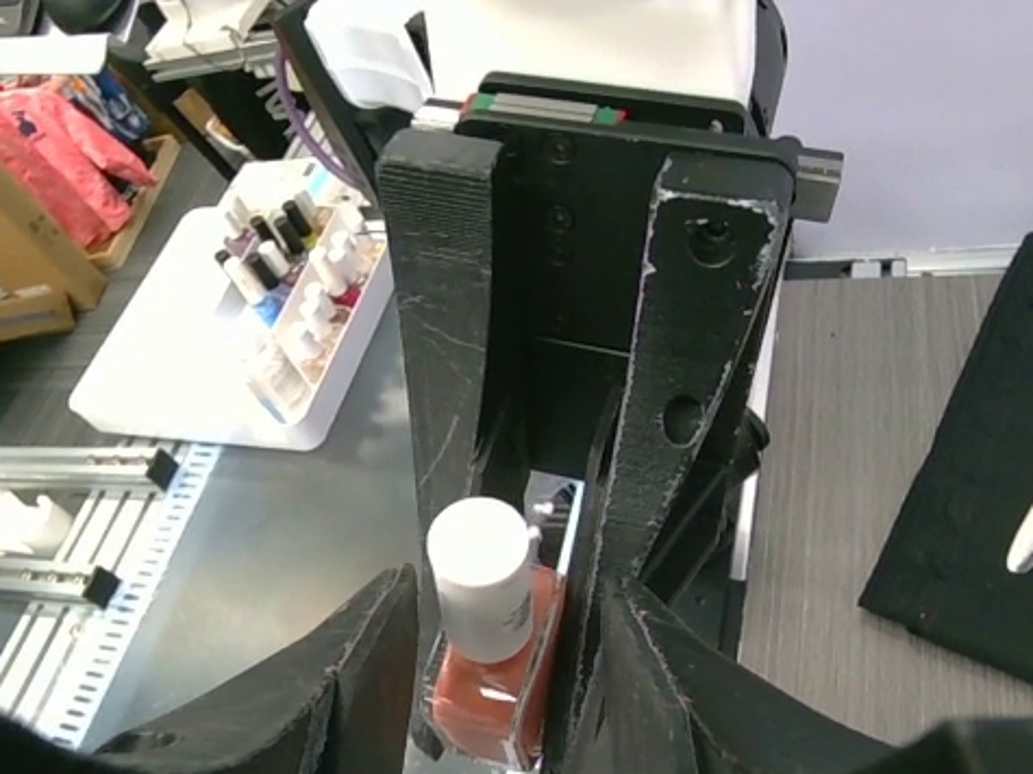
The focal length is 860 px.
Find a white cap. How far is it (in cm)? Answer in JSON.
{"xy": [477, 542], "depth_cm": 13.0}
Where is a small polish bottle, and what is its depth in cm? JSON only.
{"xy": [501, 601], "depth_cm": 13.2}
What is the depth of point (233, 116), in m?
1.465
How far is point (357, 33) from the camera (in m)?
0.389
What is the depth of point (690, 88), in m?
0.148
